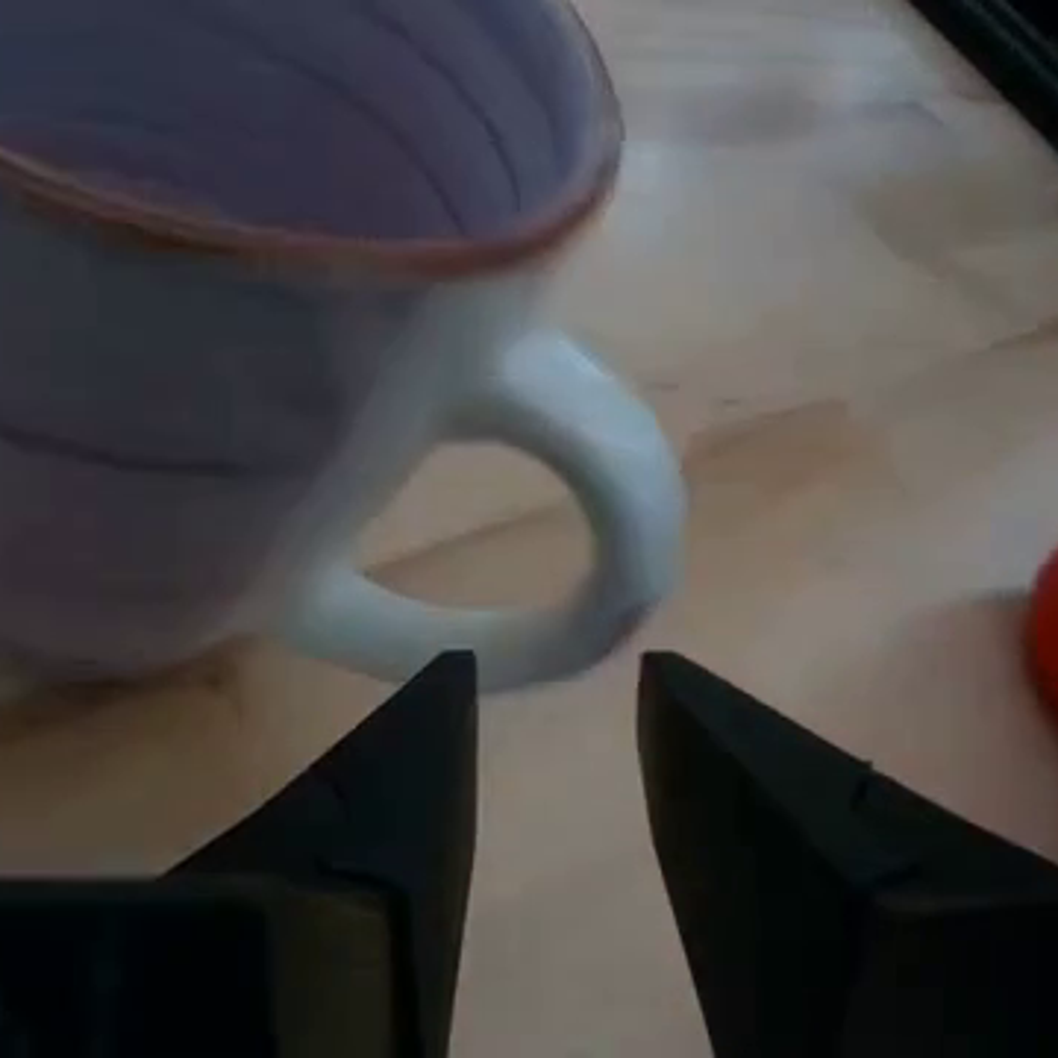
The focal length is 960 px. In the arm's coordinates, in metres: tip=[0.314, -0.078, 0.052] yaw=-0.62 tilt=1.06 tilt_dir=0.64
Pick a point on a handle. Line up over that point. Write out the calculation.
Handle: at (548, 407)
Spot straight below the gripper: (357, 856)
Error right in the image ≈ -0.015 m (measured in the arm's xy plane; from this camera angle, the point appears right of the landing spot)
Error up in the image ≈ 0.021 m
Image right, in the arm's axes = (cos(yaw), sin(yaw)) = (cos(-0.62), sin(-0.62)) = (0.814, -0.581)
Image up, in the arm's axes = (-sin(yaw), cos(yaw)) = (0.581, 0.814)
Move = error right · image right + error up · image up = -0.015 · (0.814, -0.581) + 0.021 · (0.581, 0.814) = (0.000, 0.026) m
Goal = tip + move = (0.314, -0.078) + (0.000, 0.026) = (0.314, -0.052) m
Length of the move = √(0.000² + 0.026²) = 0.026 m
Already lined up (within 0.02 m)? 0.026 ≥ 0.02, so no
